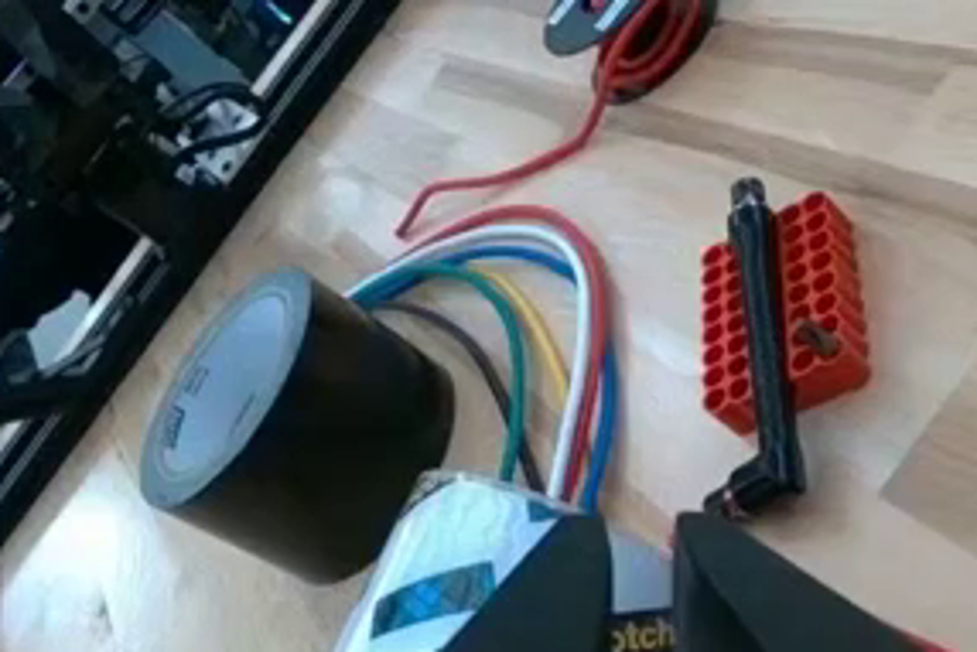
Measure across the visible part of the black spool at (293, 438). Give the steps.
Actual size ≈ 9.5 cm
Opposite edges: (227, 538), (371, 322)
Size in pixels = √((371 − 227)² + (538 − 322)²) = 260 px
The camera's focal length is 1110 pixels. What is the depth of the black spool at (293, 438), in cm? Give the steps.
Depth = focal length × actual size ÷ size in pixels = 1110 × 9.5 ÷ 260 = 40.6 cm
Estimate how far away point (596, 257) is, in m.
0.418
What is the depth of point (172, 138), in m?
0.752
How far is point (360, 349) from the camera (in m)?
0.410
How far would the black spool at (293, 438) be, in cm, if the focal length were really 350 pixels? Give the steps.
Depth = focal length × actual size ÷ size in pixels = 350 × 9.5 ÷ 260 = 12.8 cm
